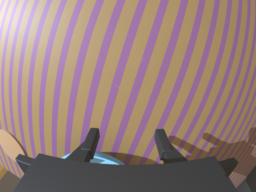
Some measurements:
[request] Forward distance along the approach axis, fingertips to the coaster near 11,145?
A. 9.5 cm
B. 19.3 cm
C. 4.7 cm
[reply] C
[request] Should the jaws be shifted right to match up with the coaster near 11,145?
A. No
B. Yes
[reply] A
